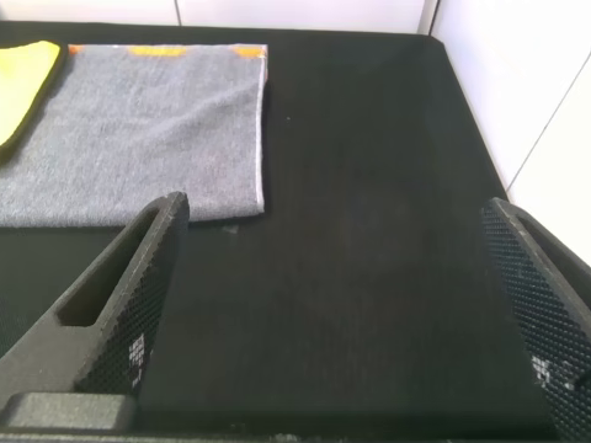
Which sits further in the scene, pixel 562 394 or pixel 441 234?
pixel 441 234

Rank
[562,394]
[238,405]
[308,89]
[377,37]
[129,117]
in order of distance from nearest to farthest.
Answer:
[562,394] → [238,405] → [129,117] → [308,89] → [377,37]

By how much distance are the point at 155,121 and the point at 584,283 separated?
0.479 metres

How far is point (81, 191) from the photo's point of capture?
412mm

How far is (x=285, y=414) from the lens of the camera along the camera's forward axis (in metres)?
0.281

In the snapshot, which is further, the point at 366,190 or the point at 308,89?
the point at 308,89

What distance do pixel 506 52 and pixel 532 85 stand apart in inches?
2.80

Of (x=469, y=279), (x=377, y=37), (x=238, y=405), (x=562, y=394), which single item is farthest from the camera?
(x=377, y=37)

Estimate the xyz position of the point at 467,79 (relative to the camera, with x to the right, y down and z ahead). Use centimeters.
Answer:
(23.7, -19.6, 54.7)

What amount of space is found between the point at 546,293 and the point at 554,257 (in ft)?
0.041

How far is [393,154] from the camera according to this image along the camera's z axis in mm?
469

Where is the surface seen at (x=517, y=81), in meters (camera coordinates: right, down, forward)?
(0.242, -0.152, 0.431)

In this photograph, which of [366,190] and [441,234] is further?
[366,190]

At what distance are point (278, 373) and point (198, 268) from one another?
0.120 m

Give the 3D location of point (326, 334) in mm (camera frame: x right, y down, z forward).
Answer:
(25, 91, 320)

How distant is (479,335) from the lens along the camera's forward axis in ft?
1.054

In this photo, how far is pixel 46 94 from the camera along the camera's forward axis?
1.710ft

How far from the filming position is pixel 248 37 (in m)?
0.648

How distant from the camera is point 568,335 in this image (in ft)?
0.267

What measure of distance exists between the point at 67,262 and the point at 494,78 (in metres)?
0.509

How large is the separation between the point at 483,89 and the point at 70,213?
1.638ft

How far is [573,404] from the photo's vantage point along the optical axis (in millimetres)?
80

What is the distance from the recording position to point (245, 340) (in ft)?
1.037
